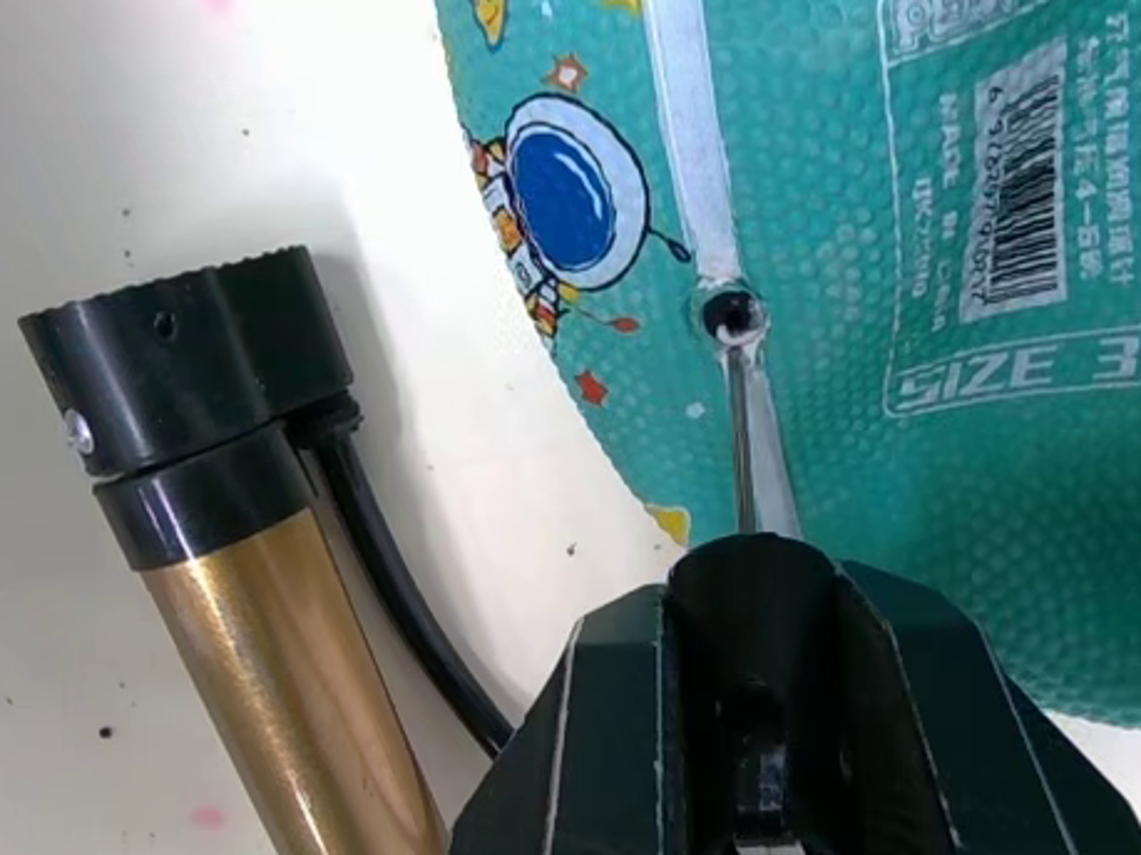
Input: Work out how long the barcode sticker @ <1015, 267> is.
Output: approx. 2.6cm
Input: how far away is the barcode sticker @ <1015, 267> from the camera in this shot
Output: approx. 11.1cm
